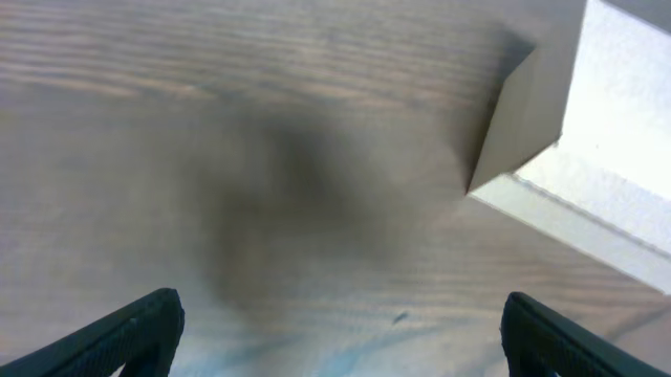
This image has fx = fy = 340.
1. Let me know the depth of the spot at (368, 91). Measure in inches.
~12 in
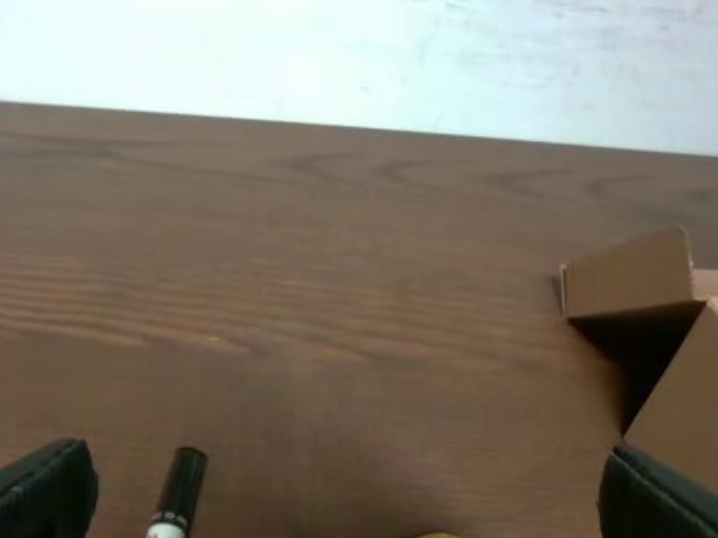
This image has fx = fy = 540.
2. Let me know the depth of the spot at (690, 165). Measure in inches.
~23 in
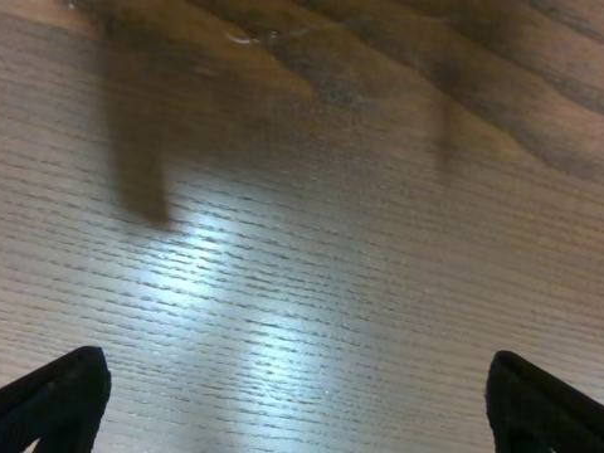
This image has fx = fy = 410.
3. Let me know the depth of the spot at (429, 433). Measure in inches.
~7 in
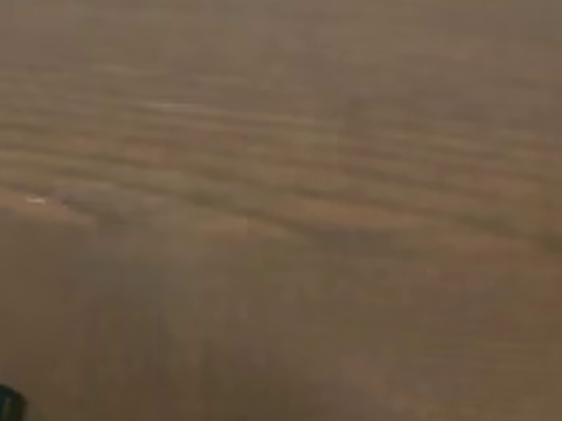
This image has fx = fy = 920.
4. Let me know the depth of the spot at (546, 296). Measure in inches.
~13 in
